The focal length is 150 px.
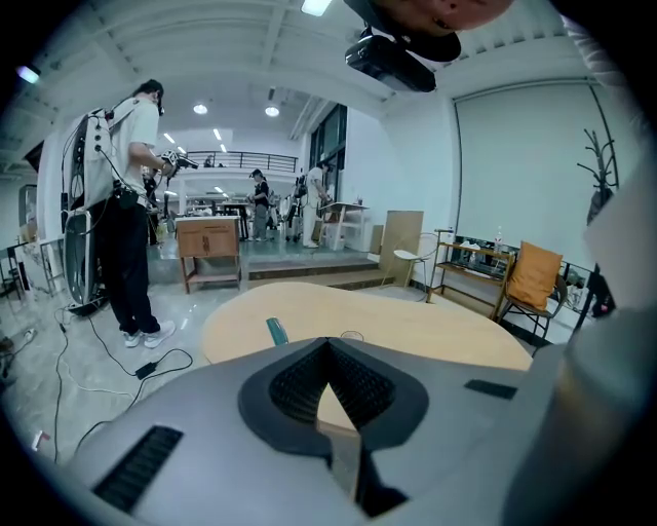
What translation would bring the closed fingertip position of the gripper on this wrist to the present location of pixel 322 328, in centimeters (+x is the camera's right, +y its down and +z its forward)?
(-1.8, 12.6, 29.8)

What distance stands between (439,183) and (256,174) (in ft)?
9.756

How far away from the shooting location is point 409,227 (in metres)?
1.922

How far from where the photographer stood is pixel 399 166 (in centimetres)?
192.3

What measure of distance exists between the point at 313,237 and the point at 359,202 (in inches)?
52.70

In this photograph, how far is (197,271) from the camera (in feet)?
4.959

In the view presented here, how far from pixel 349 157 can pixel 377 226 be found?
178.3cm

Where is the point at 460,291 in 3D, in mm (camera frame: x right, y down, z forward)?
(1426, 304, 1346)

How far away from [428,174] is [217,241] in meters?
2.464

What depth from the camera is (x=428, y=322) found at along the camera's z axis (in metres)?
0.439

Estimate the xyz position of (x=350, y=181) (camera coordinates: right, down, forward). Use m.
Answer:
(0.506, -1.725, 3.048)

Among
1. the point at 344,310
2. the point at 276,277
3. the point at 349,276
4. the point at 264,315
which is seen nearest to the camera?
the point at 264,315

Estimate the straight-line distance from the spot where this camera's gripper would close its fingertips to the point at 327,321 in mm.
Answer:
352

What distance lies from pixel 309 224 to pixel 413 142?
78.16 inches

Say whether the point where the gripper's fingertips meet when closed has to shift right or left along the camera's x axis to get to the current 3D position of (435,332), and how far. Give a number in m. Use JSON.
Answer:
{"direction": "right", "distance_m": 0.319}

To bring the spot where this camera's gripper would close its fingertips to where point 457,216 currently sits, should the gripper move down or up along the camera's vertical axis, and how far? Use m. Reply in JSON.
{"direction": "up", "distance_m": 0.601}

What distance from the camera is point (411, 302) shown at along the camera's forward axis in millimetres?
570

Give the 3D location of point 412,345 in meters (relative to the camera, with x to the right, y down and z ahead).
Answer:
(0.219, 0.213, 0.342)

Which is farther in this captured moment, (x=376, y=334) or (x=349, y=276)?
(x=349, y=276)

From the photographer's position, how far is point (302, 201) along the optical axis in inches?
98.14

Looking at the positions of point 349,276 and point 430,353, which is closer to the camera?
point 430,353

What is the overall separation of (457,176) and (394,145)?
1.090 m

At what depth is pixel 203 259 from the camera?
1.526 meters

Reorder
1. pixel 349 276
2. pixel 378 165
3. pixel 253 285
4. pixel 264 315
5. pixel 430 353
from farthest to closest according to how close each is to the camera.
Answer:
pixel 378 165 > pixel 349 276 > pixel 253 285 > pixel 264 315 > pixel 430 353

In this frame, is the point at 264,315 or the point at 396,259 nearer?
the point at 264,315

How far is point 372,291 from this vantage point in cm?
175.8

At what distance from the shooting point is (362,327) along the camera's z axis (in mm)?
419
